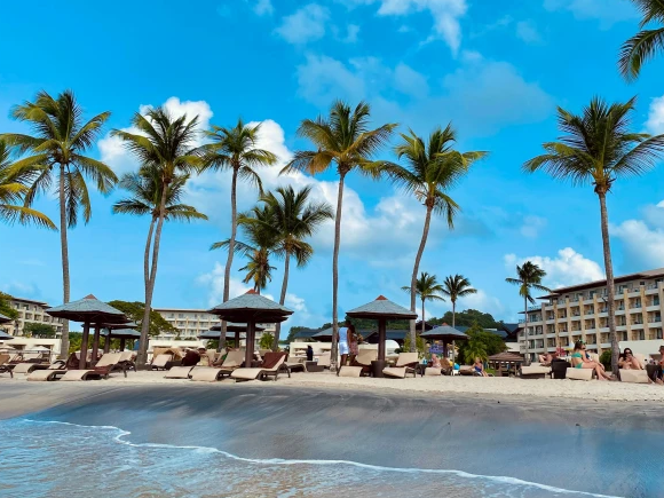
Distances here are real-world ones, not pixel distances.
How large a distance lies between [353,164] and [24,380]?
14.2 metres

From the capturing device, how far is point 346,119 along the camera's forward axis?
2399cm

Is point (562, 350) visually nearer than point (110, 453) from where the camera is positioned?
No

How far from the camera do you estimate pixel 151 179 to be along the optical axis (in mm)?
27646

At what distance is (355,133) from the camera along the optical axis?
24.1m

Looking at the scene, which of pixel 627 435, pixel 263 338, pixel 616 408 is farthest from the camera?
pixel 263 338

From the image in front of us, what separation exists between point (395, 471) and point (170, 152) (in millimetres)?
20788

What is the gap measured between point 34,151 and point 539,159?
19939 millimetres

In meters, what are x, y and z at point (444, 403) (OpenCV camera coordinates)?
(1.92, 2.63, 9.97)

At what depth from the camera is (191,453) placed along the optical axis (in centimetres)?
758

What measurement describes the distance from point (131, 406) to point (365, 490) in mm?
7360

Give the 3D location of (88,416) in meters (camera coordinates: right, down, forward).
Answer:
(-4.68, 3.21, 11.27)

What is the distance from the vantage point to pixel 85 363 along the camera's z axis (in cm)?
1818

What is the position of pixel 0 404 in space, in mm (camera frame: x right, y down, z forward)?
(-7256, 3400, 12813)

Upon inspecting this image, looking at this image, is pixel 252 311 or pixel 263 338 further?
pixel 263 338

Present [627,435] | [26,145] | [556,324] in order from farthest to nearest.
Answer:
[556,324] > [26,145] > [627,435]

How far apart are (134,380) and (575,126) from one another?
1602 cm

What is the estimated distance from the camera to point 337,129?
78.9 feet

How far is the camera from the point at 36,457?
7292 millimetres

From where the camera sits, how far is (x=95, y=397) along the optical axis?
12696 mm

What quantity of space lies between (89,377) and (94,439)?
8.71m

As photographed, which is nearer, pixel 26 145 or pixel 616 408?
pixel 616 408

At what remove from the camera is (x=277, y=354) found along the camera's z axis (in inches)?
622
